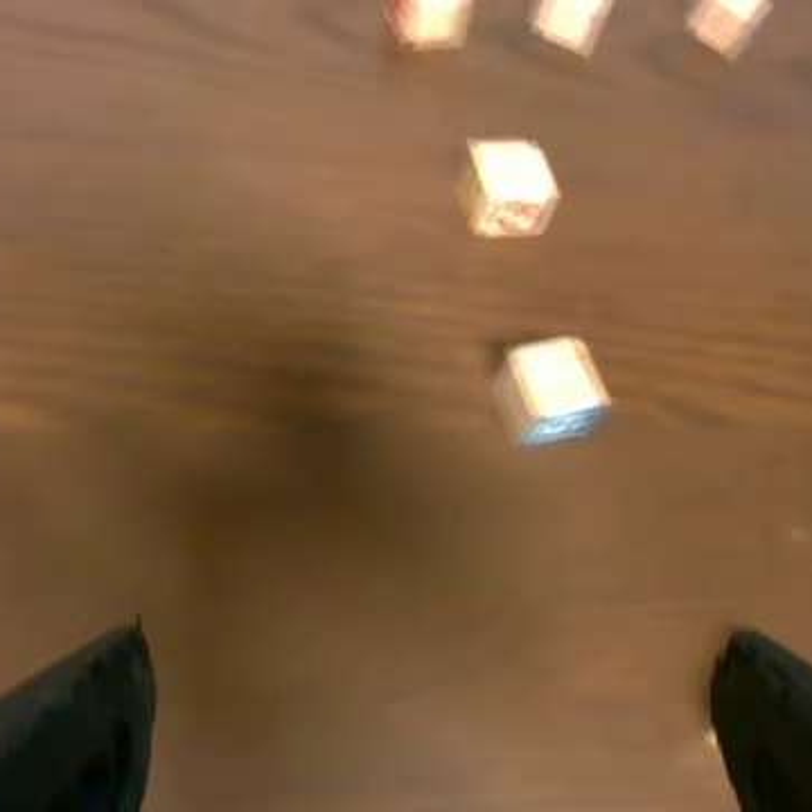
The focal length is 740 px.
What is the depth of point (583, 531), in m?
0.30
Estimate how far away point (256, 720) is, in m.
0.24
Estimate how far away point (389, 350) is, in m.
0.32
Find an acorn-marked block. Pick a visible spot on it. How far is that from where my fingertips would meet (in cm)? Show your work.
Where the fingertips would meet: pixel (429, 667), depth ≈ 9.5 cm
Acorn-marked block: pixel (508, 183), depth ≈ 33.0 cm
Ahead = object depth - fingertip depth = 33.0 - 9.5 = 23.5 cm
Right of the fingertips ≈ 3.3 cm
Down from the fingertips ≈ -13.5 cm
Distance = sqrt(ahead^2 + right^2 + down^2) = sqrt(23.5^2 + 3.3^2 + (-13.5)^2) = 27.3 cm
